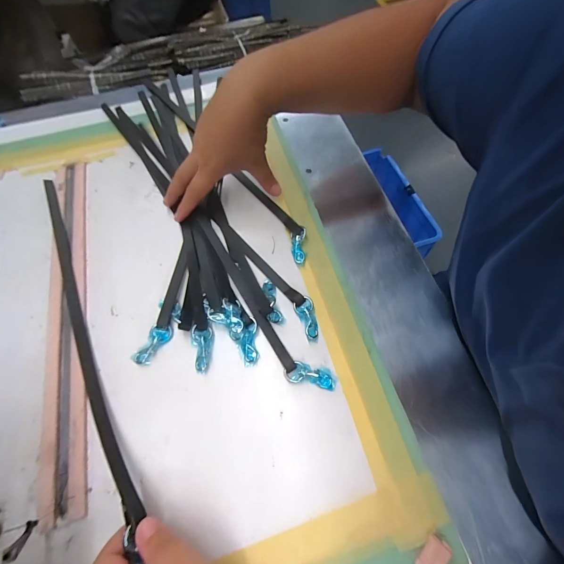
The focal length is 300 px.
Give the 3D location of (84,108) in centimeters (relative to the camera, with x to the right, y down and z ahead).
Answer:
(-34.3, -30.3, 56.0)

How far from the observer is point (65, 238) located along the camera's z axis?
0.427 m

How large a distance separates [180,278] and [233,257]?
0.069 m

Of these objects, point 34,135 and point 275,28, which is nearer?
point 34,135

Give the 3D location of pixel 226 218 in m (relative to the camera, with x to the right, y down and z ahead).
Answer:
(-0.076, -0.088, 0.427)

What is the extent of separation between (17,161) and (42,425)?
0.422m

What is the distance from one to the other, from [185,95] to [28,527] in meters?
0.626

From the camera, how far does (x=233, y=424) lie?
0.304 metres

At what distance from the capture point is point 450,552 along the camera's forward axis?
9.23 inches

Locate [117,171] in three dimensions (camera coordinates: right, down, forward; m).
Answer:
(-0.251, -0.169, 0.484)

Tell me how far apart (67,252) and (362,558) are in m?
0.478

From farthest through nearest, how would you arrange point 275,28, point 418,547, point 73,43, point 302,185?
point 73,43
point 275,28
point 302,185
point 418,547

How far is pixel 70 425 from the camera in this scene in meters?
0.314

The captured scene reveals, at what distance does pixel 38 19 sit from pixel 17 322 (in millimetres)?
1349

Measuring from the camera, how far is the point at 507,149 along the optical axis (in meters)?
0.238

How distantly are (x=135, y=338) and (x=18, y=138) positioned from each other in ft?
1.470

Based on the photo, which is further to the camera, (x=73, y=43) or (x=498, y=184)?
(x=73, y=43)

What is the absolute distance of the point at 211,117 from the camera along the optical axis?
0.346 meters

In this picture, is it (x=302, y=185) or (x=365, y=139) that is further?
(x=365, y=139)

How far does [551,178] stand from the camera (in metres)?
0.203

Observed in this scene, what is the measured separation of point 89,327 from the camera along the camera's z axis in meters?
0.362

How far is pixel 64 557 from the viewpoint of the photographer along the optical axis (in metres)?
0.259

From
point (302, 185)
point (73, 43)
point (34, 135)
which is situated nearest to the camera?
point (302, 185)
